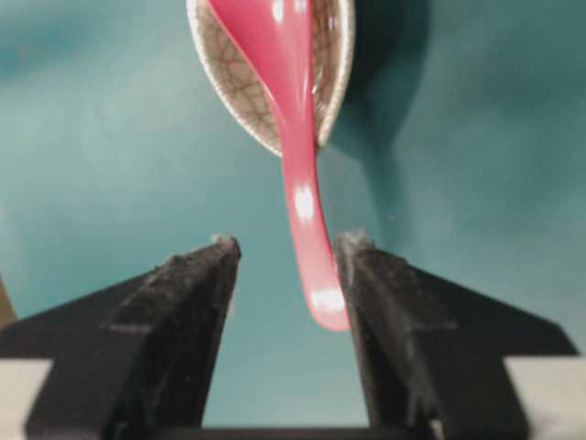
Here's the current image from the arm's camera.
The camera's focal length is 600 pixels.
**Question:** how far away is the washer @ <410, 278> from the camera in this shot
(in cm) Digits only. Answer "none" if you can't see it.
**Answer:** none

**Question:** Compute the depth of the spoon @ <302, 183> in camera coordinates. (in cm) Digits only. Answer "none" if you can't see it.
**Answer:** 20.0

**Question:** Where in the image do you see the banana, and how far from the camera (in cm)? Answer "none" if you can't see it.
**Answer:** none

